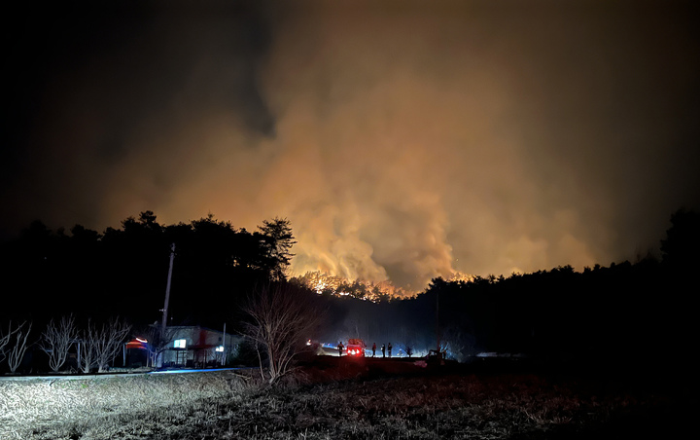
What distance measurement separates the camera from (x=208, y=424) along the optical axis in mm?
15562

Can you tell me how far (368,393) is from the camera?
21.8 m

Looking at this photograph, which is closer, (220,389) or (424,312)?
(220,389)

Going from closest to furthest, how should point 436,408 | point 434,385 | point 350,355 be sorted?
point 436,408
point 434,385
point 350,355

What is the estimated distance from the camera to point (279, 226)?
65.4m

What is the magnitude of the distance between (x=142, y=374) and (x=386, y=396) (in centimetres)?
1192

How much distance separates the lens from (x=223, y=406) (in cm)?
1933

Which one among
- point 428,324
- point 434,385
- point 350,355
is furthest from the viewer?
point 428,324

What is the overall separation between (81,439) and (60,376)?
7.64 m

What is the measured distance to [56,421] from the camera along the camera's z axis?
1645cm

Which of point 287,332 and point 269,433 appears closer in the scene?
point 269,433

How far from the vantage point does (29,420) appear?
53.7 feet

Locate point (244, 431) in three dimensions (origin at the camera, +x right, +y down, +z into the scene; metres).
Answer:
(-3.33, 6.67, 14.51)

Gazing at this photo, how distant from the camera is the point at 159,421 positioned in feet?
53.3

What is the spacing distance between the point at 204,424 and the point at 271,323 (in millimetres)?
10342

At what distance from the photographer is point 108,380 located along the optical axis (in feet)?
68.3

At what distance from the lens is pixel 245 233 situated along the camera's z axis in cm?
5619

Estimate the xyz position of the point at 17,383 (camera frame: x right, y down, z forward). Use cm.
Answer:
(-1327, 649, 1833)

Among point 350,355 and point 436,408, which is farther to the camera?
point 350,355

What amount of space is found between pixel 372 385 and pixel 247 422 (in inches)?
415

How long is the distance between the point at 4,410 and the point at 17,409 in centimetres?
41

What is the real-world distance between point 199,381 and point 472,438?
15.8 meters

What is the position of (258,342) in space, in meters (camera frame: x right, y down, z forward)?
(-5.67, 7.53, 28.38)
